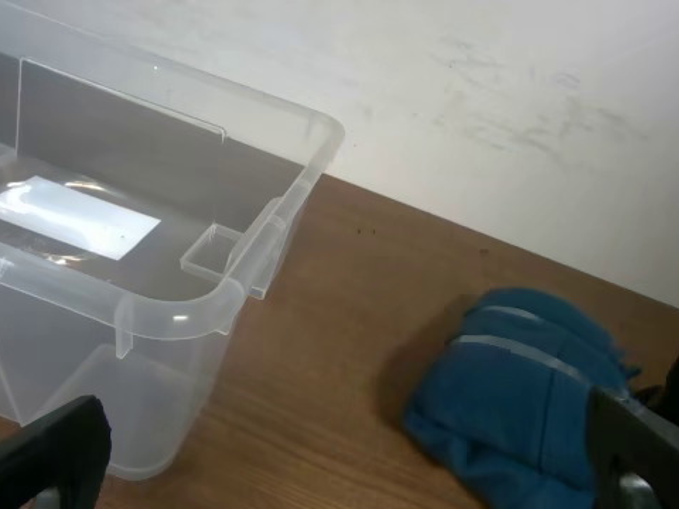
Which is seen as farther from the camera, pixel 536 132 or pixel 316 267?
pixel 536 132

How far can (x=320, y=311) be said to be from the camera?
1.275 ft

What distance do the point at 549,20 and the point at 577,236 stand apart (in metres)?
0.27

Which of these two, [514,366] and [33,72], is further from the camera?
[33,72]

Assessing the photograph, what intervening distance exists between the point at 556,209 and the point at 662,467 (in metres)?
0.59

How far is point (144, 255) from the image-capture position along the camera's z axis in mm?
372

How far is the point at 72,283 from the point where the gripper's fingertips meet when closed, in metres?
0.11

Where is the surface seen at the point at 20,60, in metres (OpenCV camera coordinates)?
(-0.271, -0.165, 0.378)

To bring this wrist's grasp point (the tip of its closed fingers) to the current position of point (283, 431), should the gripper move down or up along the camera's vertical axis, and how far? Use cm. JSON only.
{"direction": "down", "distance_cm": 7.5}

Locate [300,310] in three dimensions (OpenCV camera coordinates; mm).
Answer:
(-32, 46, 381)

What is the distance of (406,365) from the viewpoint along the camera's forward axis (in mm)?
366

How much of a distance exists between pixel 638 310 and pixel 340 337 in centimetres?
43.0

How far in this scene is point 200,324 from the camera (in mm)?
159

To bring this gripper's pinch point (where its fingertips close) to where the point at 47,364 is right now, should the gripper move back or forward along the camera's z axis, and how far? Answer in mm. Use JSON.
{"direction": "forward", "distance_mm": 93}

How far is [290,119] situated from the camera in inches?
14.13

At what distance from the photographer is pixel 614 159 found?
21.98 inches

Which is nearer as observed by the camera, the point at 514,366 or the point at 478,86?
the point at 514,366

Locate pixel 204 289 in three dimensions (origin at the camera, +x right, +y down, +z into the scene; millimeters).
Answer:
(-108, 28, 364)

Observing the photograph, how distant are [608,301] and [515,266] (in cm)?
12.3

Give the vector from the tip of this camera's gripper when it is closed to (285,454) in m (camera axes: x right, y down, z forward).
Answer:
(-0.029, 0.083, 0.174)

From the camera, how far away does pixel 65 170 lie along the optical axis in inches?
17.04

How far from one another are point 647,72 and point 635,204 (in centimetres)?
15.7

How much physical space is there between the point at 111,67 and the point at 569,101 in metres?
0.49

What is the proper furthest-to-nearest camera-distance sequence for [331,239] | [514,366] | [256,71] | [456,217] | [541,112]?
[456,217] > [256,71] > [541,112] > [331,239] > [514,366]

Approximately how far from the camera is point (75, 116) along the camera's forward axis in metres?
0.40

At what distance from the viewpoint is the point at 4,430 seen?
9.01 inches

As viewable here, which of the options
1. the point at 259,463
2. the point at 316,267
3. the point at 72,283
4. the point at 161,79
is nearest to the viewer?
the point at 72,283
